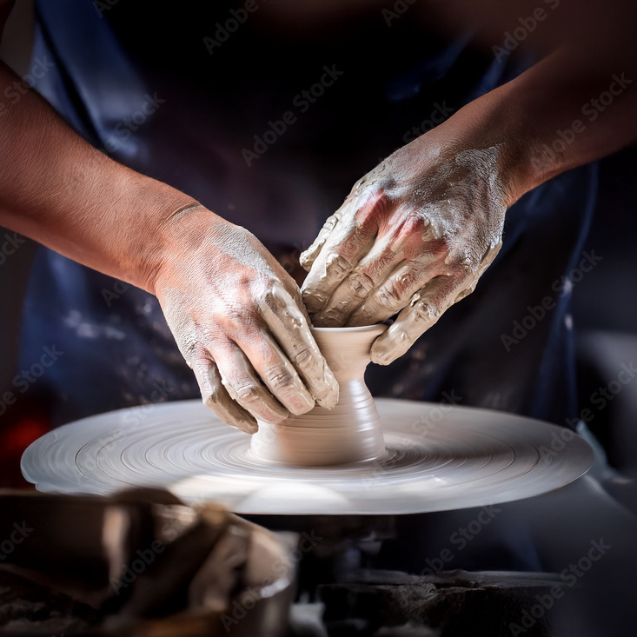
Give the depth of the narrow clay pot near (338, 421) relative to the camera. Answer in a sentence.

Its depth is about 75.8cm.

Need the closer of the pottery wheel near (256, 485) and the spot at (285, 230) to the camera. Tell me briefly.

The pottery wheel near (256, 485), it seems.

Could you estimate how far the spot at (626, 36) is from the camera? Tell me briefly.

89.5cm.

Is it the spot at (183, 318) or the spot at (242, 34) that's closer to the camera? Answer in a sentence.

It's the spot at (183, 318).

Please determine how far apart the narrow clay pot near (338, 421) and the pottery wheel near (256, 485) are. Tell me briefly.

Straight line: 8.5cm.

